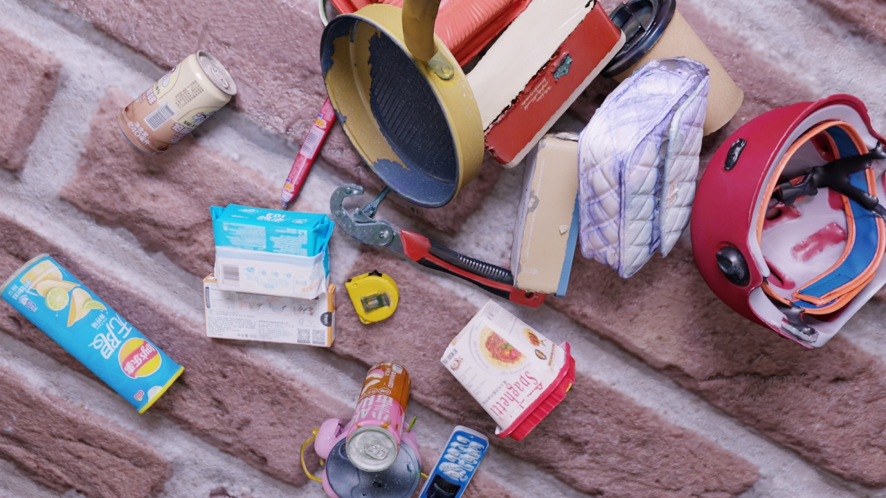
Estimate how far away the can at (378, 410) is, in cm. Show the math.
Edge pixels: (392, 362), (366, 471)
Real span ≈ 12.8 cm
Span in the image = √((392 - 366)² + (471 - 362)²) = 112 px
Focal length ≈ 640 px
Distance = focal length × real span / span in the image = 640 × 12.8 / 112 = 73.1 cm
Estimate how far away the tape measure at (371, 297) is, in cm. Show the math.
Edge pixels: (365, 273), (384, 319)
Real span ≈ 5.9 cm
Span in the image = √((384 - 365)² + (319 - 273)²) = 50 px
Distance = focal length × real span / span in the image = 640 × 5.9 / 50 = 75.5 cm
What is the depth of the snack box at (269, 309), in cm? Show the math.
Edge pixels: (204, 305), (334, 316)
Real span ≈ 15.6 cm
Span in the image = √((334 - 204)² + (316 - 305)²) = 130 px
Distance = focal length × real span / span in the image = 640 × 15.6 / 130 = 76.8 cm
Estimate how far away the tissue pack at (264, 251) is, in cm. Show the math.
Edge pixels: (214, 251), (328, 251)
Real span ≈ 12.8 cm
Span in the image = 328 - 214 = 114 px
Distance = focal length × real span / span in the image = 640 × 12.8 / 114 = 71.9 cm
